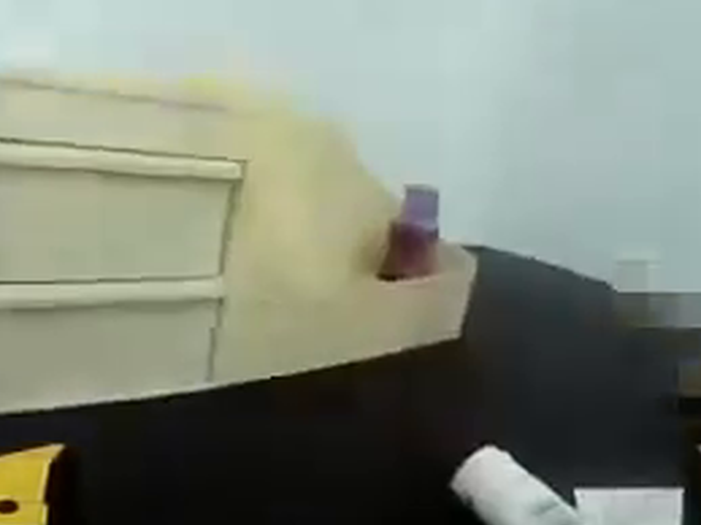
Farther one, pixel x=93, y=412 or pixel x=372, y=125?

Pixel x=372, y=125.

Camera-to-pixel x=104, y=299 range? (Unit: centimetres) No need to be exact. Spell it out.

Twenty-four centimetres.

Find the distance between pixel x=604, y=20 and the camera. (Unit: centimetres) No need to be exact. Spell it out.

Sixty-nine centimetres.

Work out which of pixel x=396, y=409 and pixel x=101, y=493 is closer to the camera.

Pixel x=101, y=493.

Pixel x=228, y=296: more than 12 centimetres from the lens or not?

Yes.

